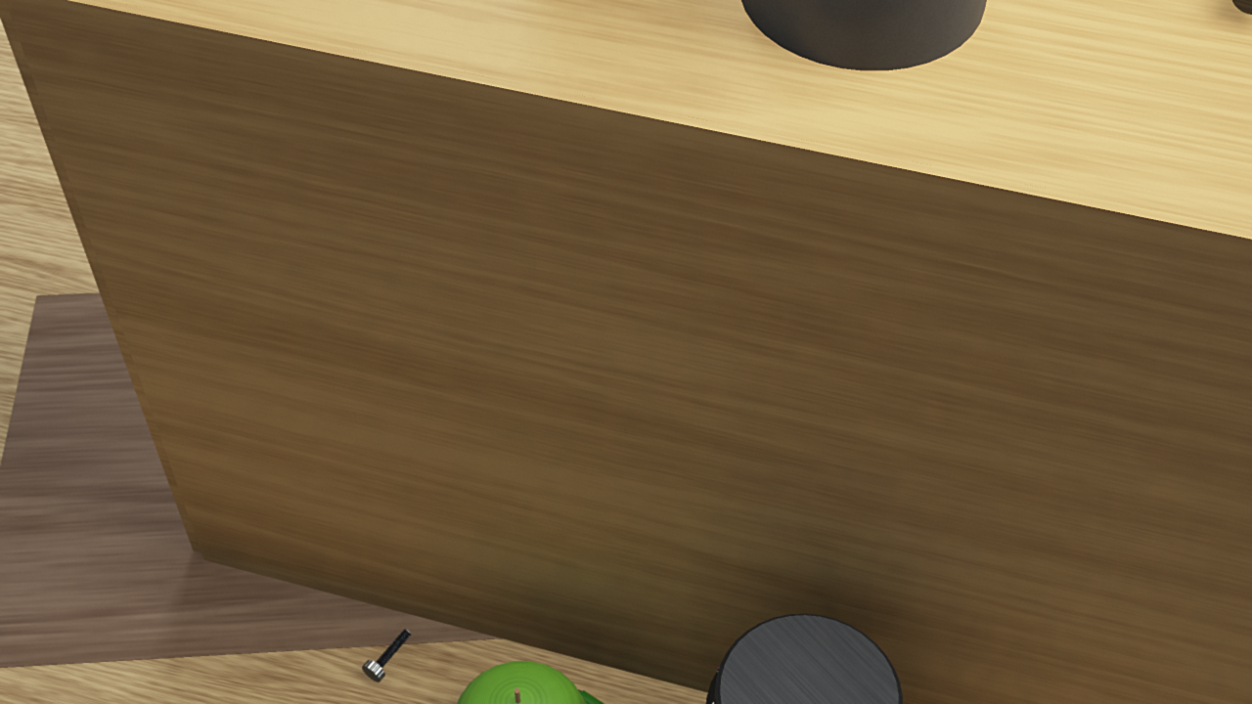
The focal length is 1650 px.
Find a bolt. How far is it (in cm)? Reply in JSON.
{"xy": [378, 667], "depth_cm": 82.8}
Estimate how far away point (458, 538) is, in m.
0.788
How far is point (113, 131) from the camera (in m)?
0.632
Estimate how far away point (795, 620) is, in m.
0.697
